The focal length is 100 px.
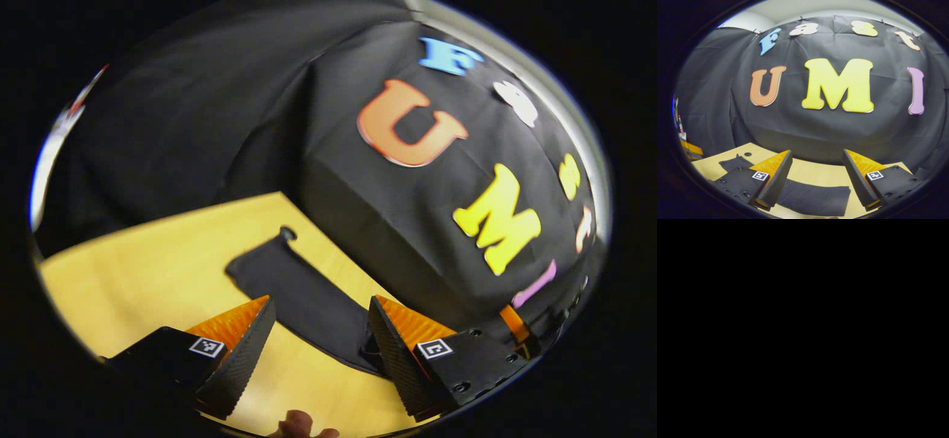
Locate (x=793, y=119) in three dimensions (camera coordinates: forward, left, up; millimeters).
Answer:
(582, 58, -69)

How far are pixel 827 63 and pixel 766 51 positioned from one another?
570mm

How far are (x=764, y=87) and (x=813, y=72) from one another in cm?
37.1

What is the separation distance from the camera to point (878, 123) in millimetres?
393

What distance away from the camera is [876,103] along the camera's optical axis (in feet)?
1.30

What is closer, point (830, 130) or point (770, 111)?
point (830, 130)

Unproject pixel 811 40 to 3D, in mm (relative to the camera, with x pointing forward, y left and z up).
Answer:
(549, -38, 578)

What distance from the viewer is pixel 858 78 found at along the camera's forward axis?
0.43 meters

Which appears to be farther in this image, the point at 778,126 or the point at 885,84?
the point at 778,126

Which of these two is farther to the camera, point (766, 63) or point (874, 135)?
point (766, 63)

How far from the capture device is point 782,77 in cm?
62.5

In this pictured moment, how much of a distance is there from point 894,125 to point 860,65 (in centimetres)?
44.0

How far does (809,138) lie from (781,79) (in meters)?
0.47

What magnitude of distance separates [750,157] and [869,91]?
841mm

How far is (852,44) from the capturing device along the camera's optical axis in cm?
44.7

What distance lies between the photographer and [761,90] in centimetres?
65.7

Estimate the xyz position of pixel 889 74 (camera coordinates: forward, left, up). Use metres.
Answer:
(0.353, -0.477, 0.237)

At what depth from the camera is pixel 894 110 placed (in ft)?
1.13

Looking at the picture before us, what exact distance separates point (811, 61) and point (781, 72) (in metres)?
0.22

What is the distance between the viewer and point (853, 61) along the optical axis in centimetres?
44.2

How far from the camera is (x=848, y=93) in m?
0.45
